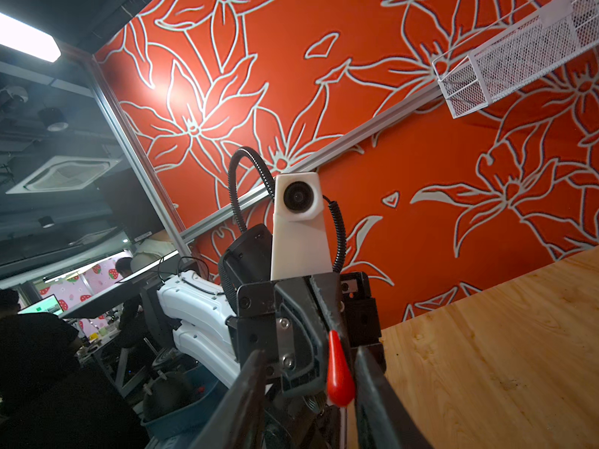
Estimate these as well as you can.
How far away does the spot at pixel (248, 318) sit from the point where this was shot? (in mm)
Maybe 190 millimeters.
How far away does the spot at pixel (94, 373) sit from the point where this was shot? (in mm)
Maybe 1339 millimeters.
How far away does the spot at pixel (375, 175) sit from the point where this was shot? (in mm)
Maybe 597 millimeters.
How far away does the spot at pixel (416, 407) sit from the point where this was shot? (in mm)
Maybe 399 millimeters.
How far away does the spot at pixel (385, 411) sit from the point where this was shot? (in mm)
Maybe 64 millimeters.
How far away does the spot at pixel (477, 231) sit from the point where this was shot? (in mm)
Maybe 576 millimeters.
